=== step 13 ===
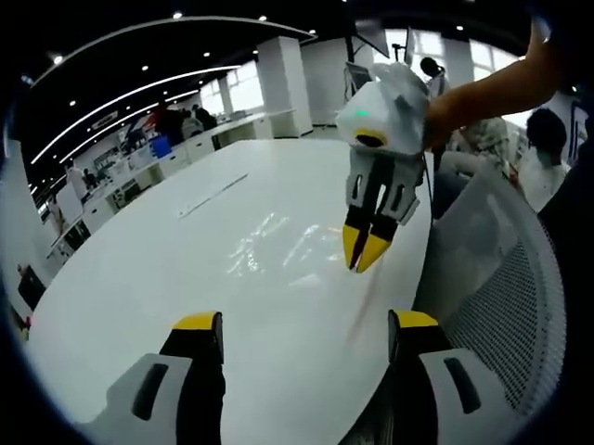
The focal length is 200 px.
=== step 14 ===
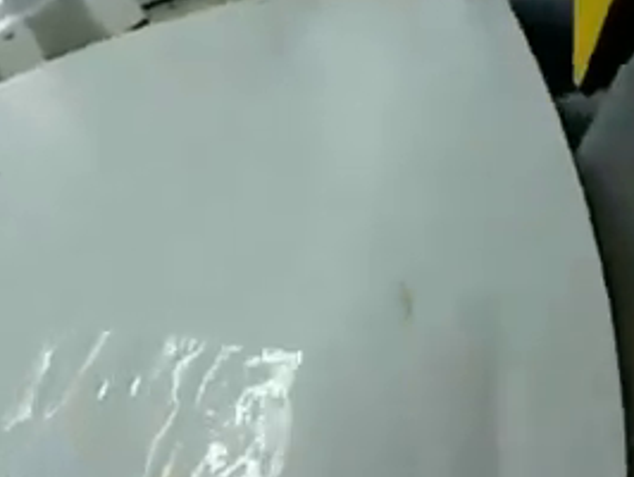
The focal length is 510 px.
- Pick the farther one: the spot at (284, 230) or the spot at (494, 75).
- the spot at (494, 75)
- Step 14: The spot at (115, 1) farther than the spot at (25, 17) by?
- 4.1 feet
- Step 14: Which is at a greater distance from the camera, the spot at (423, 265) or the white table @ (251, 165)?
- the white table @ (251, 165)
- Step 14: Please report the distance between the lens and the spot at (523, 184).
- 0.9 feet
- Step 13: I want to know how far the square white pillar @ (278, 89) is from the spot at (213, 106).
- 10.1 feet
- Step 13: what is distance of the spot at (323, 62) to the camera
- 12.2 feet
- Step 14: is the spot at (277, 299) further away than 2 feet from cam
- nope
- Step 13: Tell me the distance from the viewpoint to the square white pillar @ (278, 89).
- 12.7 feet
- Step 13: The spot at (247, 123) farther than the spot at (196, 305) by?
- 8.9 feet
